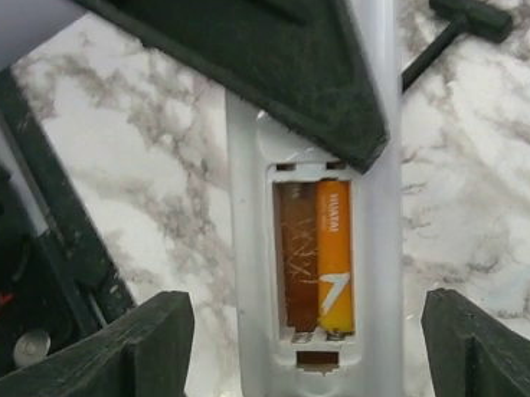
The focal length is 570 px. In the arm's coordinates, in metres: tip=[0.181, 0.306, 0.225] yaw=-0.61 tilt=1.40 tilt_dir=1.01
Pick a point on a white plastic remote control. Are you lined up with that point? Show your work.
White plastic remote control: pixel (317, 389)
Spot straight below the gripper: (317, 318)
Error right in the image ≈ -0.002 m
Error up in the image ≈ -0.018 m
Image right, in the arm's axes = (cos(yaw), sin(yaw)) = (cos(-0.61), sin(-0.61)) = (0.820, -0.573)
Image up, in the arm's axes = (-sin(yaw), cos(yaw)) = (0.573, 0.820)
Move = error right · image right + error up · image up = -0.002 · (0.820, -0.573) + (-0.018) · (0.573, 0.820) = (-0.012, -0.014) m
Goal = tip + move = (0.181, 0.306) + (-0.012, -0.014) = (0.169, 0.292) m
Length of the move = √((-0.012)² + (-0.014)²) = 0.018 m
Lined up (within 0.02 m)? 0.018 < 0.02, so yes
